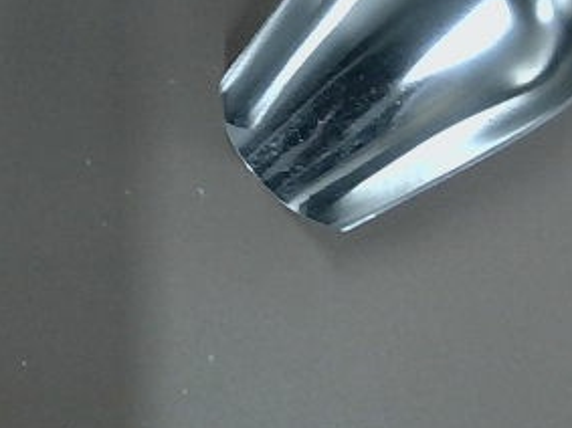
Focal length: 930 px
Find out if the point at [502, 368] is farther than 800 millimetres from the camera
[a] No
[b] Yes
a
From this vantage point, how far off is the point at [166, 217]?
[a] 496 millimetres
[b] 354 millimetres
[c] 695 millimetres
b
How much distance lies between the point at [166, 217] and the point at [233, 303], point to point?
[a] 85 millimetres
[b] 10 millimetres
[c] 41 millimetres
[d] 20 millimetres
c
Please tell me the depth of the point at [233, 303] as seen from the camera.
[a] 504 millimetres
[b] 709 millimetres
[c] 254 millimetres
[d] 358 millimetres
d
